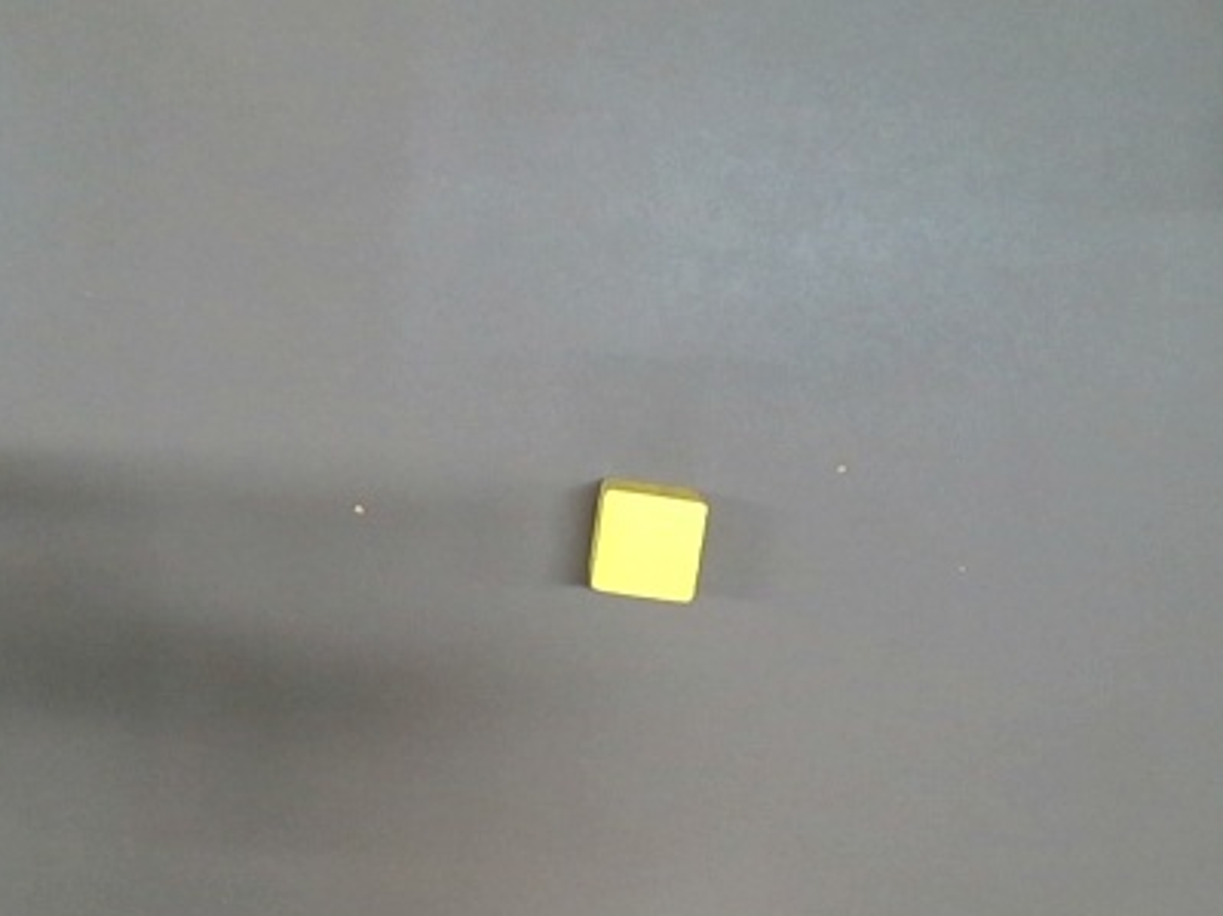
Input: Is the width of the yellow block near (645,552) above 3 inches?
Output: No.
